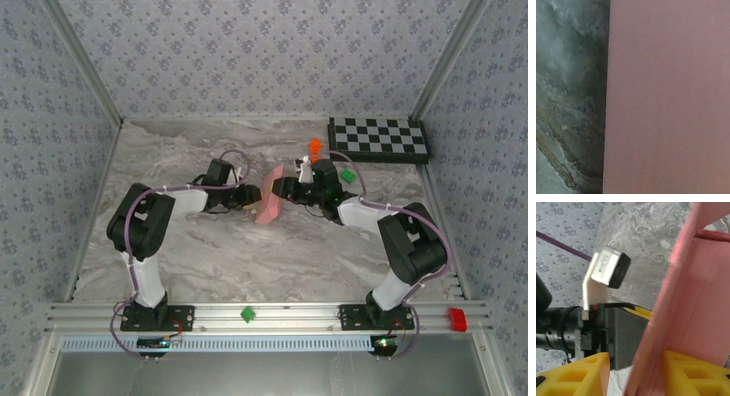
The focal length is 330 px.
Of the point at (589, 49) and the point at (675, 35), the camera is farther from the point at (589, 49).
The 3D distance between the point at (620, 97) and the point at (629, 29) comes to 0.8 inches.
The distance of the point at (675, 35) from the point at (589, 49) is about 1.4 inches.
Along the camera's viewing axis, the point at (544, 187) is 4.1 inches out.
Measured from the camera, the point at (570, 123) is 4.4 inches away.
